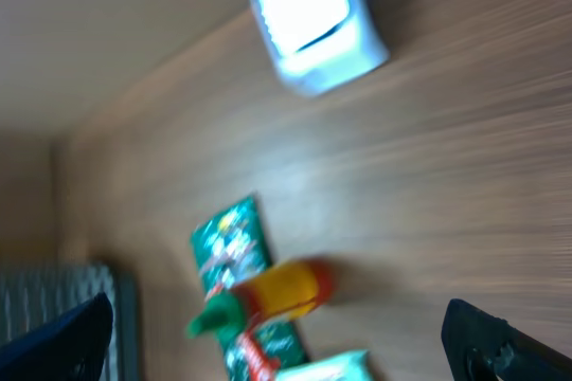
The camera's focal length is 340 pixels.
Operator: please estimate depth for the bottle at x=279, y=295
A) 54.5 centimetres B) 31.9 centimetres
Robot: B) 31.9 centimetres
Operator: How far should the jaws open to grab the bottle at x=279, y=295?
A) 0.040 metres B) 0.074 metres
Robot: A) 0.040 metres
